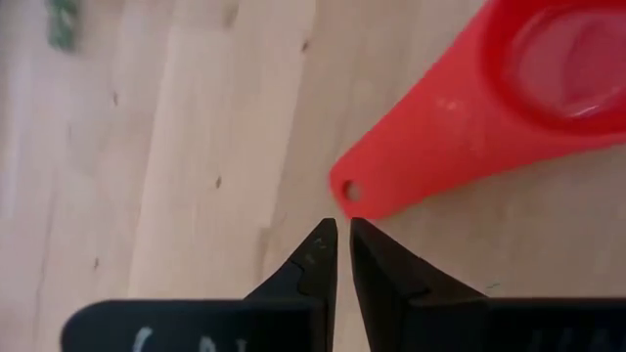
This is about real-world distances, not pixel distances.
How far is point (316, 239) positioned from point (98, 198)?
0.651 ft

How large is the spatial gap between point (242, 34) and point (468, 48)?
117 mm

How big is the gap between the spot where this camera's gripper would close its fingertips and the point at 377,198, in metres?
0.037

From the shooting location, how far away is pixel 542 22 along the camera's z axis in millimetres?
115

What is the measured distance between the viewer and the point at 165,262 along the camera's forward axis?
19.3cm

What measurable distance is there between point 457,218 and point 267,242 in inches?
3.65

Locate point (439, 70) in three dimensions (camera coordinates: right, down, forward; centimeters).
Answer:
(4.8, -4.1, 12.0)

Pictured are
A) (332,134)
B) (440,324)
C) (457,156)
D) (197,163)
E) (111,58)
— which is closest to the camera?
(440,324)

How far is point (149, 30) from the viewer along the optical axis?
0.199 meters

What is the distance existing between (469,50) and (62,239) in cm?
28.4

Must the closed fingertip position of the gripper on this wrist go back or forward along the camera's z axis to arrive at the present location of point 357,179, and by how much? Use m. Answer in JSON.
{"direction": "forward", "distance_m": 0.033}

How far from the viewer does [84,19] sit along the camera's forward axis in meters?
0.221

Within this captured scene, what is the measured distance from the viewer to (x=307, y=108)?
0.158 meters

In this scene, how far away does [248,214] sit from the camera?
0.560ft

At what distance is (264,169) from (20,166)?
227 mm

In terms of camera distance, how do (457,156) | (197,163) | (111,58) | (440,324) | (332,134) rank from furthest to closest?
(111,58) → (197,163) → (332,134) → (457,156) → (440,324)

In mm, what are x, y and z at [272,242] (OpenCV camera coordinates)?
(-22, 33, 165)

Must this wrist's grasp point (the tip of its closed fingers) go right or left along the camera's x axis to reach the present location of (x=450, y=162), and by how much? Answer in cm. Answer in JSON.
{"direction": "right", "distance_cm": 4.2}

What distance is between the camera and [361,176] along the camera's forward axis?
0.465ft

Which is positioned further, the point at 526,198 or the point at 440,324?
the point at 526,198

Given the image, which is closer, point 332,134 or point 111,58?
point 332,134

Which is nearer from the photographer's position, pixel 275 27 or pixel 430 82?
pixel 430 82

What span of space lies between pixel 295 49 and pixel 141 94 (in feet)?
0.361

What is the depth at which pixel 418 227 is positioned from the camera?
138mm

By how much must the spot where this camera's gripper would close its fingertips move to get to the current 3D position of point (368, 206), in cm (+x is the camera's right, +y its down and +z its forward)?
(1.4, -0.7, 3.3)

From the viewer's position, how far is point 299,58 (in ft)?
0.523

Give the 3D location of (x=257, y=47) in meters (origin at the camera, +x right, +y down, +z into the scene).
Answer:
(-0.031, -0.071, 0.169)
